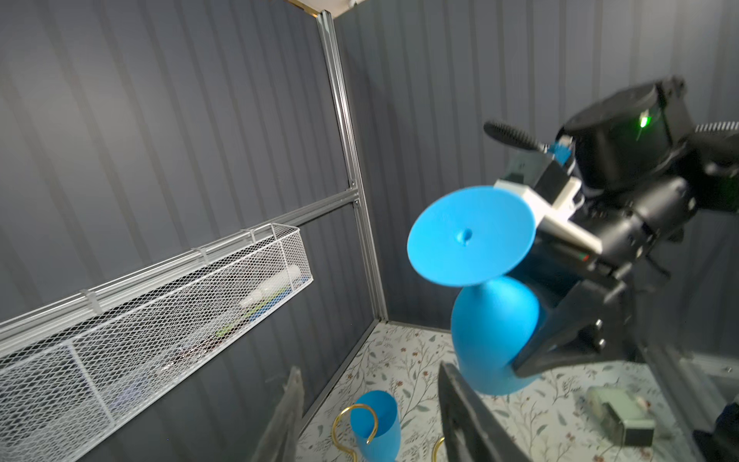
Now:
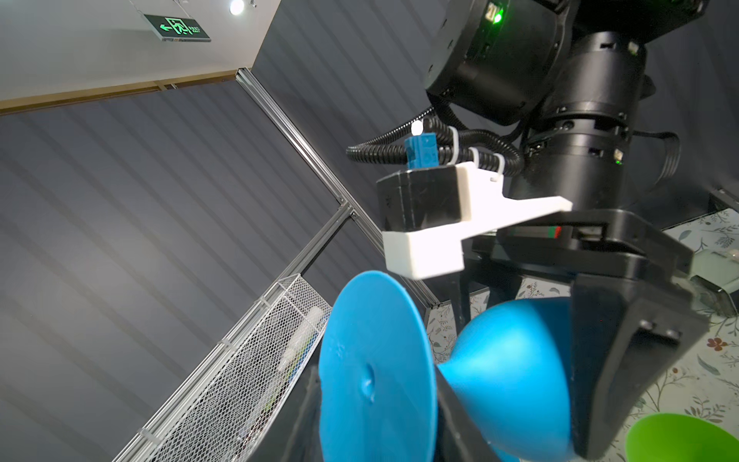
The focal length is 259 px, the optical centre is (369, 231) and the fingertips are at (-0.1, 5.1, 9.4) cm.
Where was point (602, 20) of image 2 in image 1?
[689, 173]
